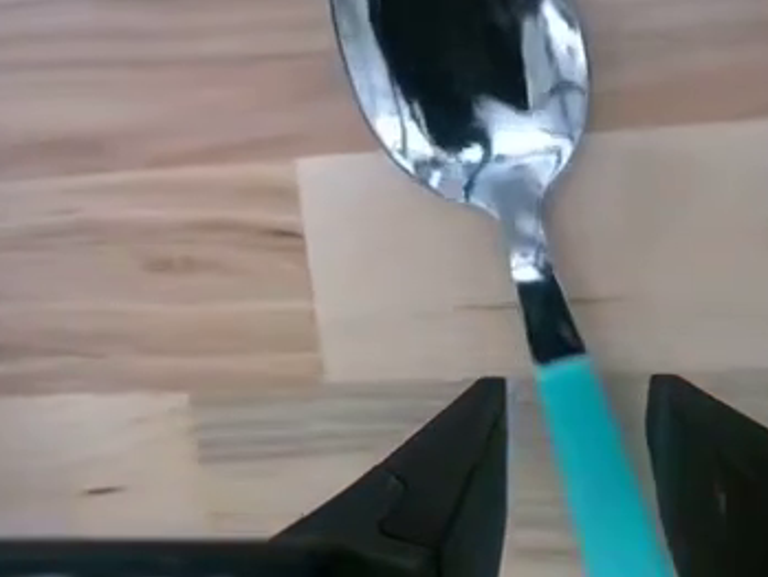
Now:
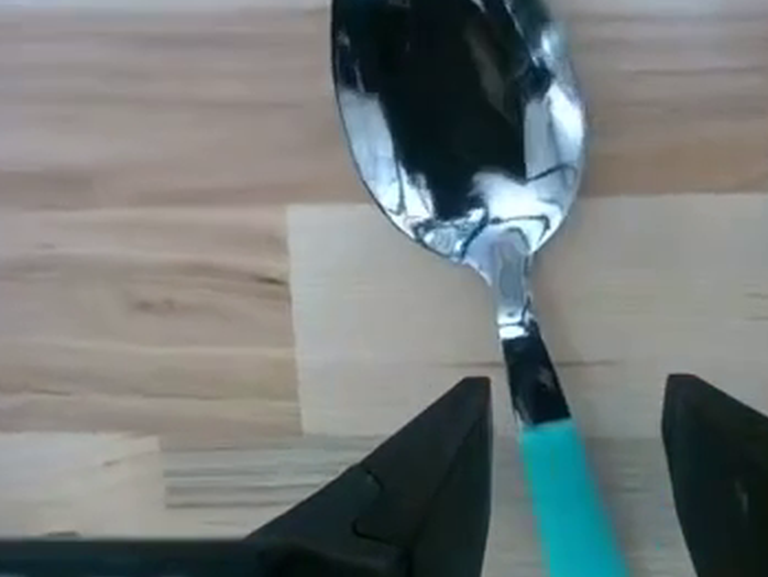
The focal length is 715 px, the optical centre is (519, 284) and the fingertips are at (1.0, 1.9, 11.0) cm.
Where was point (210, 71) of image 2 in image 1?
[212, 26]
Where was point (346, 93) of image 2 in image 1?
[347, 37]
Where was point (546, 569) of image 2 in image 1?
[569, 510]
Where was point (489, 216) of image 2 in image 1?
[494, 153]
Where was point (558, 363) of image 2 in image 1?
[573, 301]
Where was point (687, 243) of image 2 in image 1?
[698, 175]
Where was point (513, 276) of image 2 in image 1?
[525, 216]
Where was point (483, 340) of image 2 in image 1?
[496, 281]
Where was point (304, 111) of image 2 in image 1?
[308, 62]
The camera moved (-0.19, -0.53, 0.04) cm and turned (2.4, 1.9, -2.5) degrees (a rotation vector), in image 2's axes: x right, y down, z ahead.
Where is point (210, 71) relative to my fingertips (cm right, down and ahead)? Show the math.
Same point in image 1: (212, 26)
Lens distortion: small
Corrected for the turn = (212, 26) rotated by (-2.4, -1.9, 2.5) degrees = (199, 42)
Parallax in y = 42 - 71 = -29 px
Pixels from centre = 42 - 284 = -242 px
Depth = (focal length · move down - pixels from centre · move ahead) / parallax = (715 · (-0.53) - (-242) · 0.04) / (-29) = (-378.95 - (-9.68)) / (-29) = -369.27 / (-29) = 12.7 cm
Right of the camera = (x - centre x) · depth / focal length = (210 - 519) · 12.7 / 715 = -5.5 cm
Down from the camera = (y - centre y) · depth / focal length = (71 - 284) · 12.7 / 715 = -3.8 cm
Offset = (right, down, depth) - fingertips = (-5.5, -3.8, 12.7) - (1.0, 1.9, 11.0) = (-6.5, -5.7, 1.7) cm
Between the fingers? no
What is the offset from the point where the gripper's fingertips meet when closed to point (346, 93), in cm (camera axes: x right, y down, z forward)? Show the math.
Same point in image 1: (347, 37)
Lens distortion: small
Corrected for the turn = (347, 37) rotated by (-2.4, -1.9, 2.5) degrees = (335, 60)
Parallax in y = 60 - 93 = -33 px
Pixels from centre = 60 - 284 = -224 px
Depth = (focal length · move down - pixels from centre · move ahead) / parallax = (715 · (-0.53) - (-224) · 0.04) / (-33) = (-378.95 - (-8.96)) / (-33) = -369.99 / (-33) = 11.2 cm
Right of the camera = (x - centre x) · depth / focal length = (346 - 519) · 11.2 / 715 = -2.7 cm
Down from the camera = (y - centre y) · depth / focal length = (93 - 284) · 11.2 / 715 = -3.0 cm
Offset = (right, down, depth) - fingertips = (-2.7, -3.0, 11.2) - (1.0, 1.9, 11.0) = (-3.7, -4.9, 0.2) cm
Between the fingers? no
